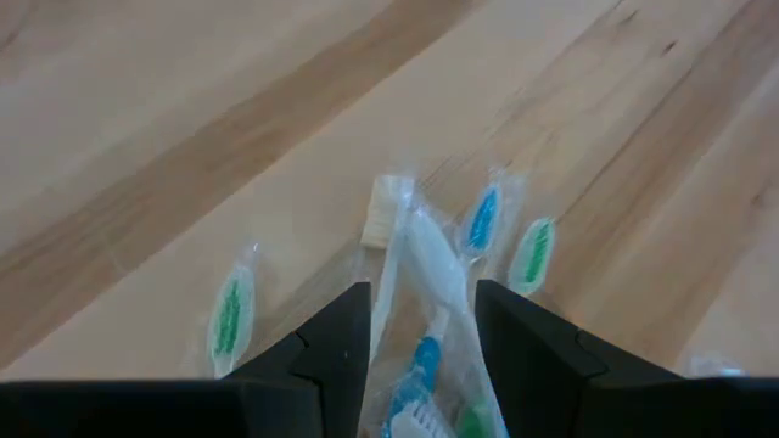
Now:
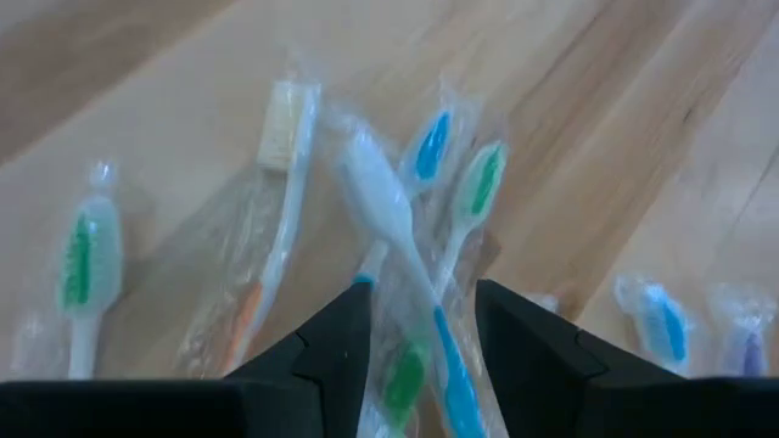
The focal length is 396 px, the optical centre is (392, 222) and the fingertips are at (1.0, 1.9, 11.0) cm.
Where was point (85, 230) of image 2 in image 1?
[235, 294]
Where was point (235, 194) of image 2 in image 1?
[342, 266]
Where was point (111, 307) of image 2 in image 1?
[243, 355]
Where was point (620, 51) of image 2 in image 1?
[680, 139]
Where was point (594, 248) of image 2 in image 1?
[664, 324]
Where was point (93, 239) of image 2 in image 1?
[240, 301]
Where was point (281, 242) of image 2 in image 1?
[379, 310]
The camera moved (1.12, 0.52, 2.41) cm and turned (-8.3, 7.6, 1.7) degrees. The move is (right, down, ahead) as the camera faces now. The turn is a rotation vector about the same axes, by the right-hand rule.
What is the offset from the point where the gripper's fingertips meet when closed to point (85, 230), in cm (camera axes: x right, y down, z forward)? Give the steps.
Match in image 1: (235, 294)
Lens distortion: small
With the camera's turn undone = (235, 294) rotated by (8.3, -7.6, -1.7) degrees = (175, 244)
Parallax in x = 175 − 85 = 90 px
Pixels from centre = 175 − 392 = -217 px
Depth = (focal length × move right − pixels from centre × move ahead) / parallax = (396 × 1.12 − (-217) × 2.41) / 90 = (443.52 − (-522.97)) / 90 = 966.49 / 90 = 10.7 cm
Right of the camera = (x − centre x) × depth / focal length = (85 − 392) × 10.7 / 396 = -8.3 cm
Down from the camera = (y − centre y) × depth / focal length = (230 − 222) × 10.7 / 396 = 0.2 cm
Offset = (right, down, depth) − fingertips = (-8.3, 0.2, 10.7) − (1.0, 1.9, 11.0) = (-9.3, -1.7, -0.3) cm
If I closed now, would that point be between the fingertips? no
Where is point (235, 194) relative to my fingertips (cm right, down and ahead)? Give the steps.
Match in image 1: (342, 266)
Lens distortion: small
With the camera's turn undone = (342, 266) rotated by (8.3, -7.6, -1.7) degrees = (288, 211)
Parallax in x = 288 − 235 = 53 px
Pixels from centre = 288 − 392 = -104 px
Depth = (focal length × move right − pixels from centre × move ahead) / parallax = (396 × 1.12 − (-104) × 2.41) / 53 = (443.52 − (-250.64)) / 53 = 694.16 / 53 = 13.1 cm
Right of the camera = (x − centre x) × depth / focal length = (235 − 392) × 13.1 / 396 = -5.2 cm
Down from the camera = (y − centre y) × depth / focal length = (194 − 222) × 13.1 / 396 = -0.9 cm
Offset = (right, down, depth) − fingertips = (-5.2, -0.9, 13.1) − (1.0, 1.9, 11.0) = (-6.2, -2.8, 2.1) cm
If I closed now, would that point be between the fingertips? no
